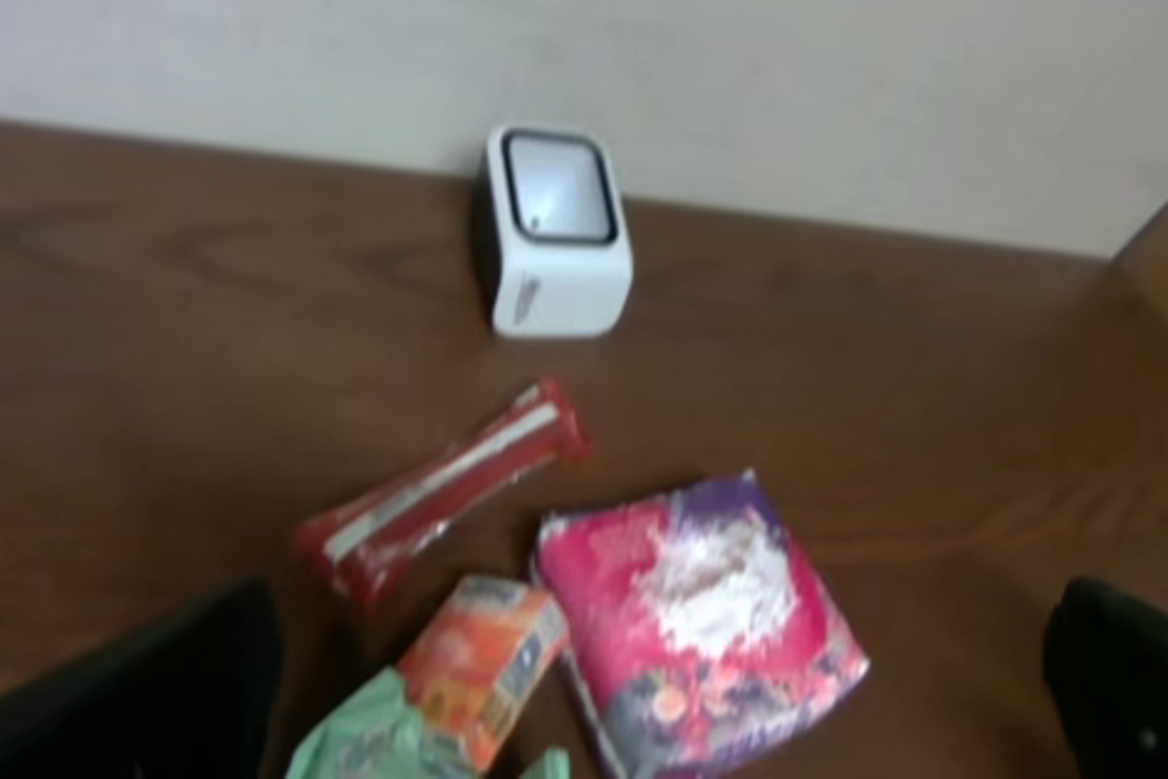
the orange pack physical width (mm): 51
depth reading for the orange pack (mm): 333
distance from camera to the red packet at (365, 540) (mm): 363
